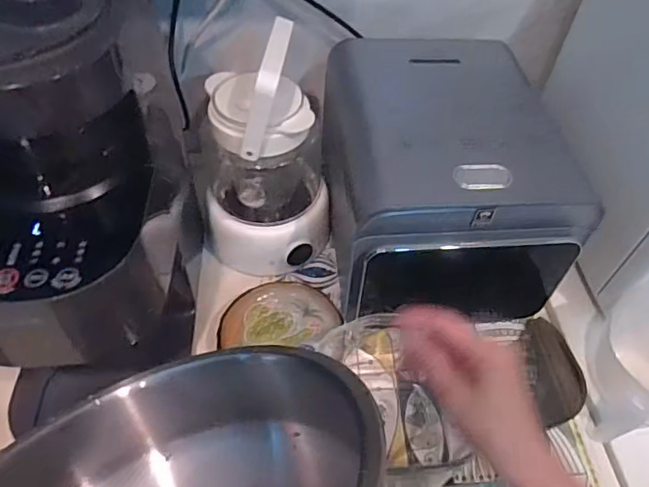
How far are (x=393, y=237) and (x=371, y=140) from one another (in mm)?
113

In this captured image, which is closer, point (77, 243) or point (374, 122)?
point (77, 243)

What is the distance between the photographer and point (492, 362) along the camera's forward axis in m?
0.318

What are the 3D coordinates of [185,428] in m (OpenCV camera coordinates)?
(-0.088, 0.118, 0.329)

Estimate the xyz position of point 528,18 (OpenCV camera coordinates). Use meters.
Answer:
(0.298, -0.328, 0.729)

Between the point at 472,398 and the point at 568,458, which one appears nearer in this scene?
the point at 472,398

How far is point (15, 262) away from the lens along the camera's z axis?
1.279 ft

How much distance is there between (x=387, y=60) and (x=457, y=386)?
0.441 metres

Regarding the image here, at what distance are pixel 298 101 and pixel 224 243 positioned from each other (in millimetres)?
207

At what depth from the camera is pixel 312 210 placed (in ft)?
2.136

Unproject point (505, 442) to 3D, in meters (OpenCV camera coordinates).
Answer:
(0.113, 0.124, 0.311)

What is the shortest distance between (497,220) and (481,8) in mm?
388

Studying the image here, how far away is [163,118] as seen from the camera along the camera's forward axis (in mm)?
609

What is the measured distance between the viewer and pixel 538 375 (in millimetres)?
609

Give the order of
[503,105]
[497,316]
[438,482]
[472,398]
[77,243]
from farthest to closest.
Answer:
[497,316] > [503,105] > [438,482] > [77,243] > [472,398]

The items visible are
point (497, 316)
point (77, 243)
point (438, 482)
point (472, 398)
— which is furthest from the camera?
point (497, 316)

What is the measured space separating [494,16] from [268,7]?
324mm

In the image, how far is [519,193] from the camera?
50.0 cm

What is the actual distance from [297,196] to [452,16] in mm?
351

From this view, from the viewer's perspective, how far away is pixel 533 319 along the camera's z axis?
656 millimetres

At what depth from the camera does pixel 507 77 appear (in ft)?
2.035

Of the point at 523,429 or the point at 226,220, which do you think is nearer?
the point at 523,429

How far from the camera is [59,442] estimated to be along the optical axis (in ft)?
1.001
